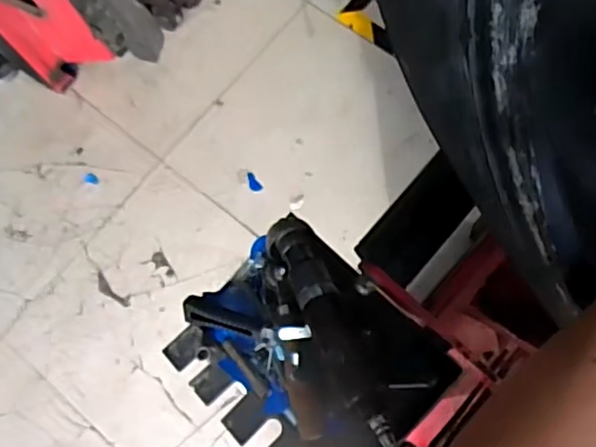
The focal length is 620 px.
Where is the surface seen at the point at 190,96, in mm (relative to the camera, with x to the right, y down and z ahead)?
(-282, -332, 1726)

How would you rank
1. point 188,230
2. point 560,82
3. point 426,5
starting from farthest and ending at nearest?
point 188,230 > point 560,82 > point 426,5

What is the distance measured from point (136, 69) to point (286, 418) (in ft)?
4.495

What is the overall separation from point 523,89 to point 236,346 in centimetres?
40.3

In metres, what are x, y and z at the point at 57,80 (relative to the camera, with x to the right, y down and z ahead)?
(-0.647, -0.378, 1.776)

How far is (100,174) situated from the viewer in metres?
1.671

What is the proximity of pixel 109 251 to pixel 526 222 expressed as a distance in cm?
141.7

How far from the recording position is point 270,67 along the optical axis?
1.655 meters

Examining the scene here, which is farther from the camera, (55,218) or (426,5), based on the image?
(55,218)

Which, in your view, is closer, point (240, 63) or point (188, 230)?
point (188, 230)

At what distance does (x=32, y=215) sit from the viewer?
1.738 meters

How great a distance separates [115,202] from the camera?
5.472 feet

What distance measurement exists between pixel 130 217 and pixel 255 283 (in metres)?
1.080

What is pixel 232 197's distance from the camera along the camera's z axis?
1.595m

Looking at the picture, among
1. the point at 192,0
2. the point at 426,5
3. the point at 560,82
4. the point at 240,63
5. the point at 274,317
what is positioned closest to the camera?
the point at 426,5

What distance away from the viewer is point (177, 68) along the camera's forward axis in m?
1.719

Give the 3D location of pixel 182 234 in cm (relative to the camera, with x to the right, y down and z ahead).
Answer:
(-29.3, 3.6, 162.5)

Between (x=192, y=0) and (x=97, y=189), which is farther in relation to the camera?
(x=97, y=189)

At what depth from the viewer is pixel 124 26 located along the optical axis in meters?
1.587

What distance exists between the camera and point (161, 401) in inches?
59.39

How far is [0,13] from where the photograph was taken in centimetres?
156.7

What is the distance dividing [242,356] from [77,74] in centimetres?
139.2

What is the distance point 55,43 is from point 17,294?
65.7cm
